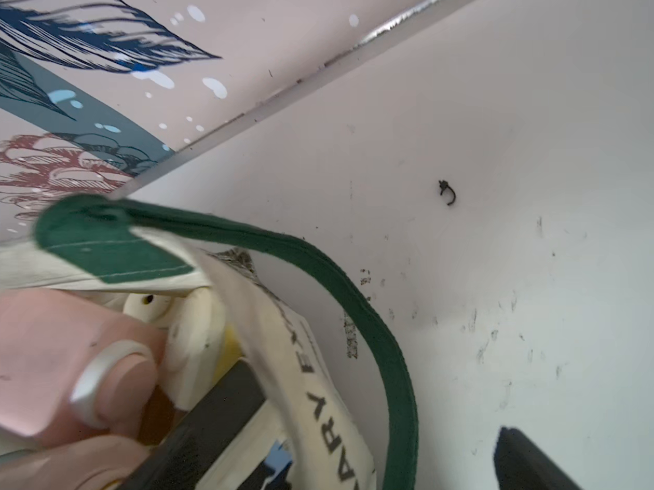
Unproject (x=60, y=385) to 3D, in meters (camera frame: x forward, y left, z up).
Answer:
(0.149, 0.108, -0.054)

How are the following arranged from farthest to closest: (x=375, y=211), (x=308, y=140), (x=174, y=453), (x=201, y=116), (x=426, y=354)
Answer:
1. (x=201, y=116)
2. (x=308, y=140)
3. (x=375, y=211)
4. (x=426, y=354)
5. (x=174, y=453)

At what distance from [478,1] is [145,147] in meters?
0.41

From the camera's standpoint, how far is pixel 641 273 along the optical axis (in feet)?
0.65

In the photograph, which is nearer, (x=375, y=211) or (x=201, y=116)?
(x=375, y=211)

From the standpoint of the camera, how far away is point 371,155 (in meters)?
0.30

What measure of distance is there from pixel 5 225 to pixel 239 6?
532 millimetres

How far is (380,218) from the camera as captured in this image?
0.29 metres

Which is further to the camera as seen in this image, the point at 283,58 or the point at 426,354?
the point at 283,58

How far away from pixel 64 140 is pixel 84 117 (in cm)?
5.4

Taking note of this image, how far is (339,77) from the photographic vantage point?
1.126 ft

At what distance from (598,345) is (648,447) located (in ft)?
0.17

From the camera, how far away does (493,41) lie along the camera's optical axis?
0.895 feet

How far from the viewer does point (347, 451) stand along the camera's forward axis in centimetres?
14.0

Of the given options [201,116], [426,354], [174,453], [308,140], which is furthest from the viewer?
[201,116]

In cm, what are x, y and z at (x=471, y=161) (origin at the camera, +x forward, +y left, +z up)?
(26.1, -11.1, 6.0)

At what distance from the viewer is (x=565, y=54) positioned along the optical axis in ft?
0.80

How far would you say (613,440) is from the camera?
0.19 meters

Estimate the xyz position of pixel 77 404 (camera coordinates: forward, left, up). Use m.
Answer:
(0.151, 0.103, -0.062)

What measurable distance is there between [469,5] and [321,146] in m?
0.17

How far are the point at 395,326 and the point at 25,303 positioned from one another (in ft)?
0.70

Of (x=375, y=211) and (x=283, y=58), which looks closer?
(x=375, y=211)

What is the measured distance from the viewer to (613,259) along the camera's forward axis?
0.20 meters
